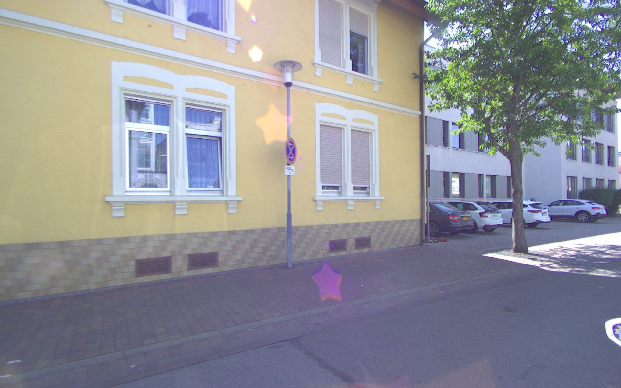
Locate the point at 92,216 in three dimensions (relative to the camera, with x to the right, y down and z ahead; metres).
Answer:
(-3.77, 0.34, 5.47)

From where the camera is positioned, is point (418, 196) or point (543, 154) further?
point (543, 154)

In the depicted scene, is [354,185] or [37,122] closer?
[37,122]

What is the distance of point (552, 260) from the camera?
25.8 ft

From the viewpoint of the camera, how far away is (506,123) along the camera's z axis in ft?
31.0

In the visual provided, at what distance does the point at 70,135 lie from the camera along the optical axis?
17.4 feet

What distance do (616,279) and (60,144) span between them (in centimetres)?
993

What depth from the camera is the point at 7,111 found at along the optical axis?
16.0ft

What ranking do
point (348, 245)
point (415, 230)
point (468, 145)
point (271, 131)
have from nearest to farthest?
point (271, 131)
point (348, 245)
point (415, 230)
point (468, 145)

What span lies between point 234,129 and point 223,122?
0.28 meters

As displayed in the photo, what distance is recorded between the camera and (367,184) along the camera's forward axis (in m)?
9.43

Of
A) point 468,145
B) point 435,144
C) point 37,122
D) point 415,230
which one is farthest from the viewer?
point 468,145

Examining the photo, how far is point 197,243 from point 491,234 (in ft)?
36.1

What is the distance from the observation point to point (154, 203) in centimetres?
605

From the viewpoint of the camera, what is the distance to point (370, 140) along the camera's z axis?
31.0 feet

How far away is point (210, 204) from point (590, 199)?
84.2ft

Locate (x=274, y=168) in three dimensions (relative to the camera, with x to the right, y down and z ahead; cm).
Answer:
(-91, -62, 752)

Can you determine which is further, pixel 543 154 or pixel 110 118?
pixel 543 154

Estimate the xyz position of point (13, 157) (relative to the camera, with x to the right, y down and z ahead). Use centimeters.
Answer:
(-459, -58, 489)

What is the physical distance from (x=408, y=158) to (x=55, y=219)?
9102mm

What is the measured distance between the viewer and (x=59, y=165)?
17.2 feet

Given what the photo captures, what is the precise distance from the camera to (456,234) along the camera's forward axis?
12271 millimetres

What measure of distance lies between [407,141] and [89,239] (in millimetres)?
8754
